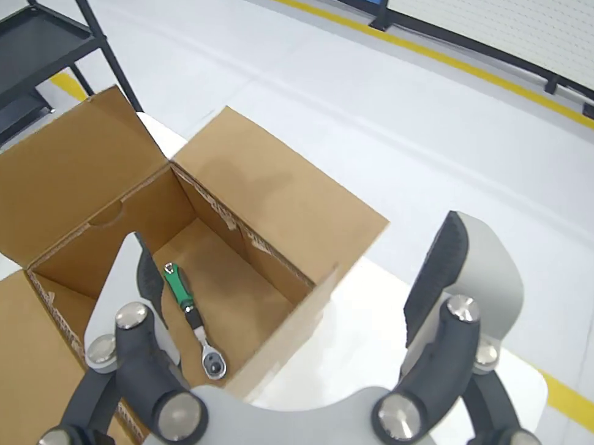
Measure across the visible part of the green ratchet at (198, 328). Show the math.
Physical size ≈ 19.0 cm
Edges: (171, 262), (220, 378)
Size in pixels = √((220 - 171)² + (378 - 262)²) = 126 px
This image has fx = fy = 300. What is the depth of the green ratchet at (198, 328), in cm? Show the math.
Depth = focal length · physical size / size in pixels = 300 · 19.0 / 126 = 45.2 cm
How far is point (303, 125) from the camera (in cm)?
155.9
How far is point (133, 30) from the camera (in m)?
1.990
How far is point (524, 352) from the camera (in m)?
1.022
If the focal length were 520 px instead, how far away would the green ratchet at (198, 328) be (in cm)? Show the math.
Depth = focal length · physical size / size in pixels = 520 · 19.0 / 126 = 78.4 cm
